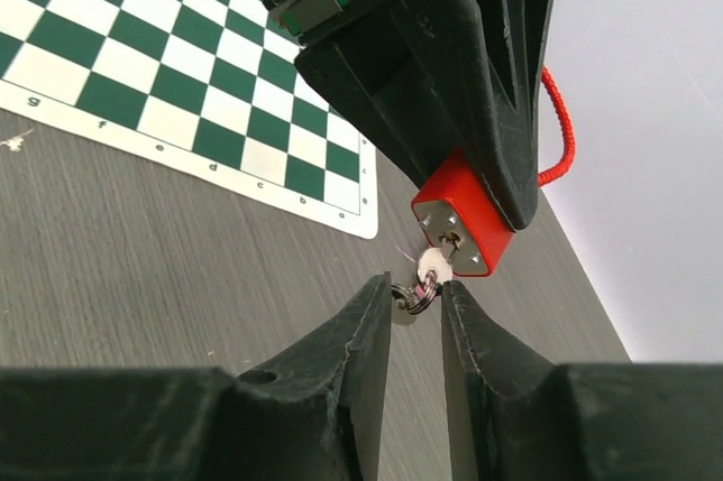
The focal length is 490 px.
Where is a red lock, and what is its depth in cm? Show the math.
Location: (452, 207)
Edge pixels: (431, 176), (492, 270)
Apparent size = sqrt((492 - 431)^2 + (270 - 176)^2) = 112 px
True size: about 3.5 cm
Depth = focal length * true size / apparent size = 490 * 3.5 / 112 = 15.3 cm
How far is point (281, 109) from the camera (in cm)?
43.6
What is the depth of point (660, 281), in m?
0.640
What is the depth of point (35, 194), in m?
0.274
